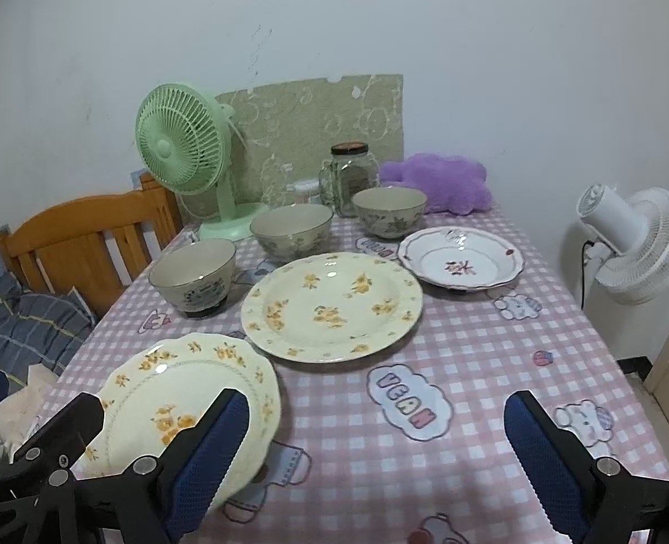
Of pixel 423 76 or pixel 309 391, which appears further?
pixel 423 76

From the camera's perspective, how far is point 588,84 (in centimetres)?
54.3

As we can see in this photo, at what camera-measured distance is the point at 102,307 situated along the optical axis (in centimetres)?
97.9

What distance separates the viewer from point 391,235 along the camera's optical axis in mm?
544

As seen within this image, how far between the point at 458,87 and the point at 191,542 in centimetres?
81.8

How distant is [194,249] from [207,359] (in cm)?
19.9

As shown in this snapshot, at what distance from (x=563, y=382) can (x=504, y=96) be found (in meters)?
0.609

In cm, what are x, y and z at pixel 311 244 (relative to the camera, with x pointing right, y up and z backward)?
(-3.3, 3.9, -48.6)

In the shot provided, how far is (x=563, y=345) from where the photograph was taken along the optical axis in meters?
0.314

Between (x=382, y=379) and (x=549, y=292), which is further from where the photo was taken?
(x=549, y=292)

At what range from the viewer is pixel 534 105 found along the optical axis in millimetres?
601

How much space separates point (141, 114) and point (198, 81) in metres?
0.199

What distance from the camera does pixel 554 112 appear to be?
1.964 feet

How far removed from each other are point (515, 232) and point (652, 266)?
11.94 inches

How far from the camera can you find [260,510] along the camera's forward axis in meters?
0.214

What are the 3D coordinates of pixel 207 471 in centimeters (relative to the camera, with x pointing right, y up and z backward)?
(-3.7, -5.4, -7.9)

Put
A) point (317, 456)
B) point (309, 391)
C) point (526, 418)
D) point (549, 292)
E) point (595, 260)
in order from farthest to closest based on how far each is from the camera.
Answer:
point (595, 260) > point (549, 292) > point (309, 391) > point (317, 456) > point (526, 418)

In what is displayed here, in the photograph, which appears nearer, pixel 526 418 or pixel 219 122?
pixel 526 418

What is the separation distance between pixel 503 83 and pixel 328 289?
0.579 metres

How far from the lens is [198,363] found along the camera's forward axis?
13.44 inches

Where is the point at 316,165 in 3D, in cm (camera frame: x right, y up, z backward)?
(-4.2, 23.4, -73.6)

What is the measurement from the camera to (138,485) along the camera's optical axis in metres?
0.060

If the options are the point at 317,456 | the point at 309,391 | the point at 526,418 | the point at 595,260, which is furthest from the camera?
the point at 595,260
